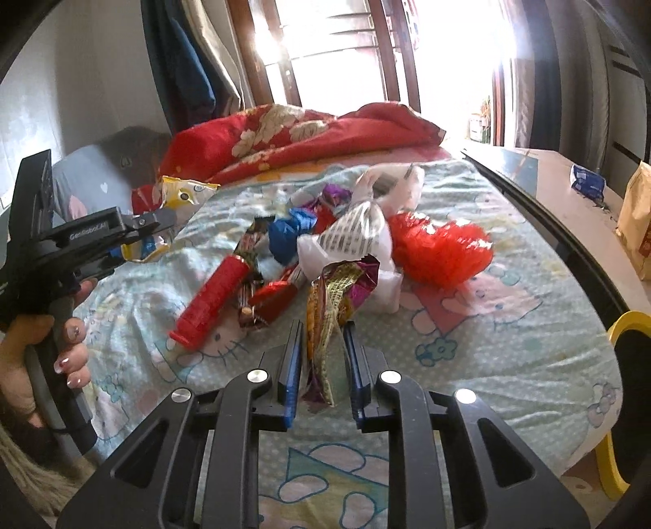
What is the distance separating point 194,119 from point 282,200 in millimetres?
1083

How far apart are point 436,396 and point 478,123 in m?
3.107

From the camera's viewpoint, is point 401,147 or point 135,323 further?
point 401,147

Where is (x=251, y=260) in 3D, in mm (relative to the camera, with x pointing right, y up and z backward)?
(-73, 8, -243)

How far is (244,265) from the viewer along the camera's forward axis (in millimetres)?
216

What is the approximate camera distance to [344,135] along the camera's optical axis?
0.489m

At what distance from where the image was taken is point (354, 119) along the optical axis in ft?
1.770

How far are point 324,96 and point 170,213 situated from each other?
5.207 ft

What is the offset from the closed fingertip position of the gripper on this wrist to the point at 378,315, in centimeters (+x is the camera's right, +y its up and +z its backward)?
(4.0, 0.0, -5.5)

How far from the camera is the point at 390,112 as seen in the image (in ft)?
1.620

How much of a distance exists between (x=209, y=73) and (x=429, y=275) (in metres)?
1.365

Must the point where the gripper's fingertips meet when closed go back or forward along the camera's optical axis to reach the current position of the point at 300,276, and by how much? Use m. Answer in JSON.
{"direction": "forward", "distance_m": 0.068}

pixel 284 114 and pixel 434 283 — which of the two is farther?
pixel 284 114

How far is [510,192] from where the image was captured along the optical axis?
609 mm

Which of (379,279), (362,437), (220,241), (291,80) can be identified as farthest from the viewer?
(291,80)

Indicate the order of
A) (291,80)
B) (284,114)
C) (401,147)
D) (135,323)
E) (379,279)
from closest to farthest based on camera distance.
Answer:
(379,279)
(135,323)
(401,147)
(284,114)
(291,80)

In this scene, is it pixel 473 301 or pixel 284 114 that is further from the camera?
pixel 284 114

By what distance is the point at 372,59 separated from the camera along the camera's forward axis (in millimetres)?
1144

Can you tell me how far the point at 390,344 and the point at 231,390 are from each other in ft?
0.400

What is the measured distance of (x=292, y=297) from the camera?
198mm

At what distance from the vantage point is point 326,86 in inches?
51.17

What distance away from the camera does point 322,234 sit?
0.177 metres

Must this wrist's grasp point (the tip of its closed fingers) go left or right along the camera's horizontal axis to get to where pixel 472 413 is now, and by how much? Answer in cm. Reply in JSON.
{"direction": "right", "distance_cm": 4.4}

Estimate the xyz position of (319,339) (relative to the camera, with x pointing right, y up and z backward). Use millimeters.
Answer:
(-2, -29, -98)

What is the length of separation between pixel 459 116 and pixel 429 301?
2.977m

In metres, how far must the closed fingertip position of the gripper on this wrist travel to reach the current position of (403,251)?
0.093

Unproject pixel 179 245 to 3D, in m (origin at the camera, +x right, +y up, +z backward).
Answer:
(-0.220, 0.034, -0.334)
